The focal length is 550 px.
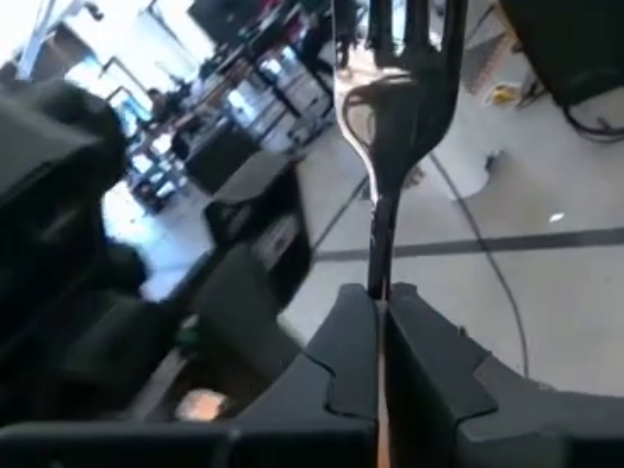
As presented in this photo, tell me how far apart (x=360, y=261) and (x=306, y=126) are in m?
2.40

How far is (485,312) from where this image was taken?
5.779ft

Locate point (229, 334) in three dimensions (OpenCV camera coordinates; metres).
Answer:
(-0.024, 0.030, 0.165)

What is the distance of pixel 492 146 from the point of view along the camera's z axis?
2411 millimetres

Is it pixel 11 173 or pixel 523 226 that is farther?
pixel 523 226

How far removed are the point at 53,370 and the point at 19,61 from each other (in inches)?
217.09

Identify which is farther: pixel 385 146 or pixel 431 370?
pixel 385 146

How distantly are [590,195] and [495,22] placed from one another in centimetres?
223.4

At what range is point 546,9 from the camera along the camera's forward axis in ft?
6.46

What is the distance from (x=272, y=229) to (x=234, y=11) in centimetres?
472.1

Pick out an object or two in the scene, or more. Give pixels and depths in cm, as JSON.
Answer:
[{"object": "orange-handled silver fork", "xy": [390, 56], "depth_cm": 11.3}]

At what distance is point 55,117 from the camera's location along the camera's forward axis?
0.14 meters

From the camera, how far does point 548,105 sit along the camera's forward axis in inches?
94.10

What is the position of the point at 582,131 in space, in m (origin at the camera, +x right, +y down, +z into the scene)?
(1.020, -0.387, 2.010)

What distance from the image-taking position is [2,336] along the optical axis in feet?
0.47

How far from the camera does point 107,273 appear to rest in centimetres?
16.5

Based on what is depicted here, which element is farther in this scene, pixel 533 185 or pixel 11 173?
pixel 533 185

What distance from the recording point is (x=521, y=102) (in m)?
2.59
